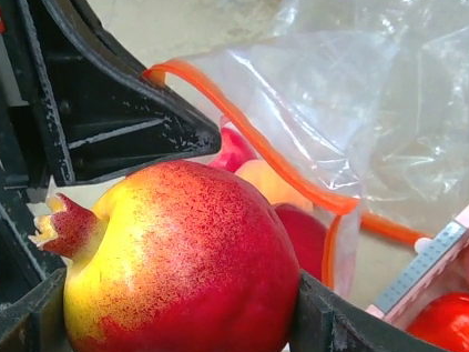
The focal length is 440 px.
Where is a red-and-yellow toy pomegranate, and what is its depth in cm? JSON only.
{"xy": [179, 259], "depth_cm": 10.6}
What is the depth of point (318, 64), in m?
0.441
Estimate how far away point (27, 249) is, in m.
0.528
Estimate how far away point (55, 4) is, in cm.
16.0
